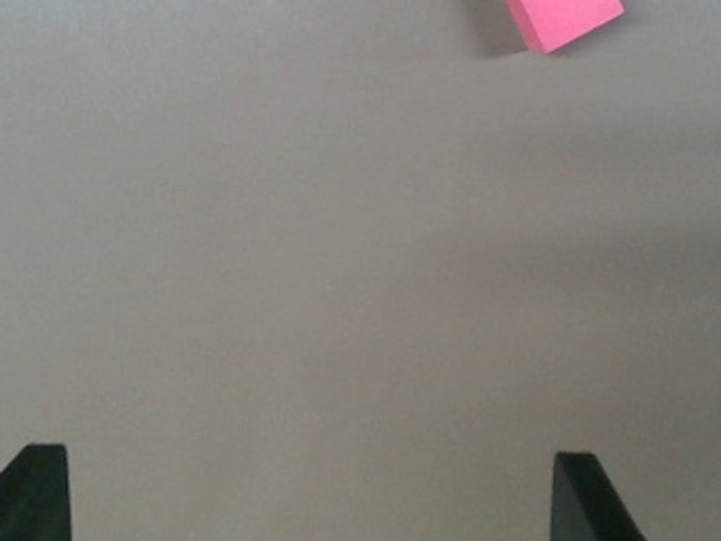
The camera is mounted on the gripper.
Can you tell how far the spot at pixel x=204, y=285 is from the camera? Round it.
approximately 66 cm
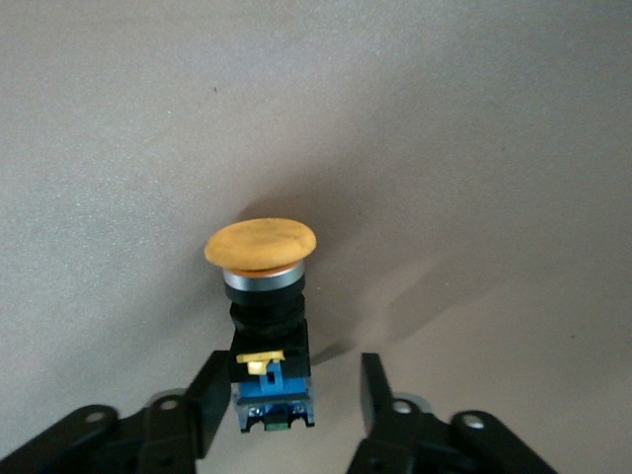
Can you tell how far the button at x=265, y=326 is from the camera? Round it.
approximately 13 cm
